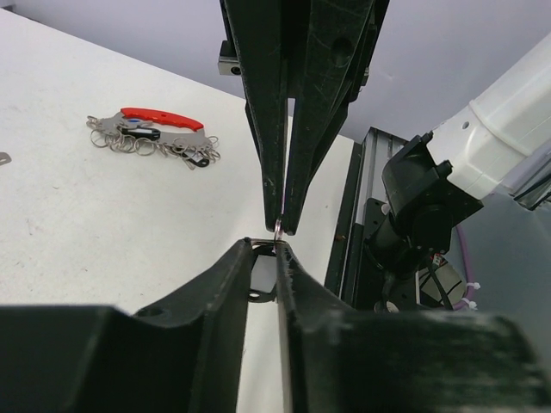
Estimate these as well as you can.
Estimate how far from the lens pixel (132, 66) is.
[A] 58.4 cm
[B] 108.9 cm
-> A
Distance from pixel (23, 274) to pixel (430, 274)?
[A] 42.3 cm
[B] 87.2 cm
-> A
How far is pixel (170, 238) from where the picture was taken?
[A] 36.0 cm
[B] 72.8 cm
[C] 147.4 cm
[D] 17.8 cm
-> A
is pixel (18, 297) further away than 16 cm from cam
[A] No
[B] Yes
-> B
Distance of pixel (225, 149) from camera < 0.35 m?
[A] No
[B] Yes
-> A
